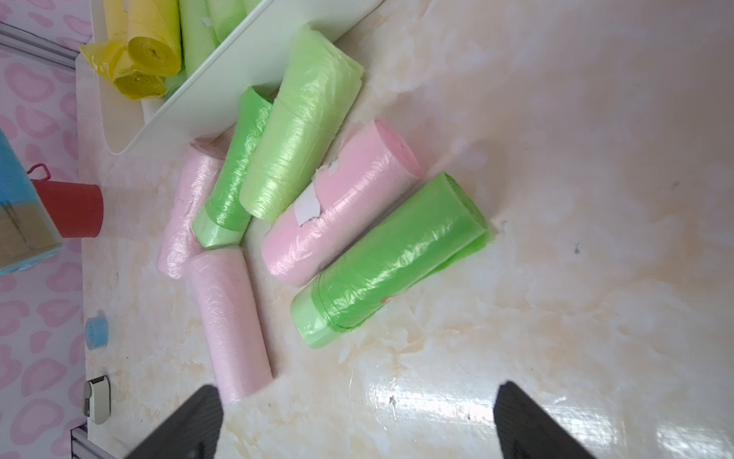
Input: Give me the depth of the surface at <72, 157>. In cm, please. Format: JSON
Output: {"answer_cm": 64.2}
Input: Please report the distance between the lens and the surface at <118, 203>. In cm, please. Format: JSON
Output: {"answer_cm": 49.2}
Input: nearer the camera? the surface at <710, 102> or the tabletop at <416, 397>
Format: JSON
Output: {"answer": "surface at <710, 102>"}
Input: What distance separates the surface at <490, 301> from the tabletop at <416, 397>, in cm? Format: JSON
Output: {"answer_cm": 8.7}
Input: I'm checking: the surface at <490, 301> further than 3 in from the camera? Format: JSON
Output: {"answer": true}
